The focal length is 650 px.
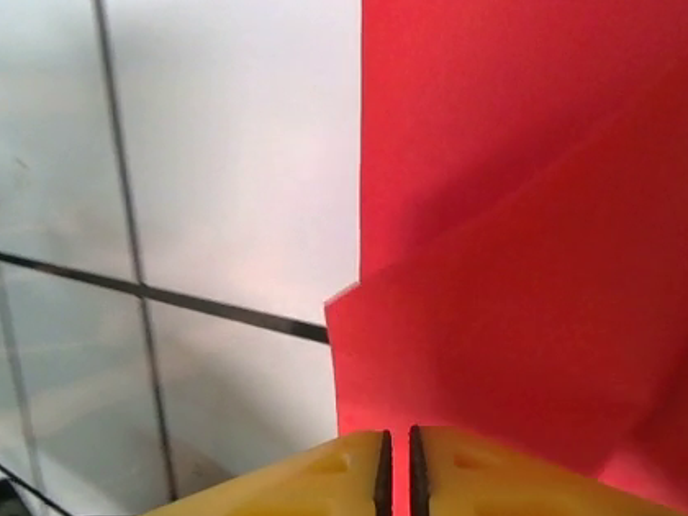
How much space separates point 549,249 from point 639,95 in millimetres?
19

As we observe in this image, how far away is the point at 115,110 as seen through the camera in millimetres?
168

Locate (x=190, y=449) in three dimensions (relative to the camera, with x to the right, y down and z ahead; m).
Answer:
(-0.042, 0.052, 0.183)

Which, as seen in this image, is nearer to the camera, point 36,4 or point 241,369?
point 241,369

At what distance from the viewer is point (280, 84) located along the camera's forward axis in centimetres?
12.6

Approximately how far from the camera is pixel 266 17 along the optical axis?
0.407 feet

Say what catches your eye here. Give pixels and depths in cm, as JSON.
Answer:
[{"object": "red paper", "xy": [634, 200], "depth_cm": 6.4}]

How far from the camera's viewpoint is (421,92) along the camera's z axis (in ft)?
0.269

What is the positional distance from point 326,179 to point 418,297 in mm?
45

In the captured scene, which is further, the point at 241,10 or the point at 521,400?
the point at 241,10

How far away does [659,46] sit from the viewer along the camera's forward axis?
6.2 cm

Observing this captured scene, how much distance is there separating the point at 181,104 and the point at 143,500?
0.424 feet

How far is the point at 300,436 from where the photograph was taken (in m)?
0.149

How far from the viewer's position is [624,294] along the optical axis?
6.7cm

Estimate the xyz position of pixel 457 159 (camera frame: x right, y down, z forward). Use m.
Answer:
(0.014, -0.012, 0.079)

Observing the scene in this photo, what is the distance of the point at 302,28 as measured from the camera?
119mm

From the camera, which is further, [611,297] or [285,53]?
[285,53]

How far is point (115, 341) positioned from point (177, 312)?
0.124 ft
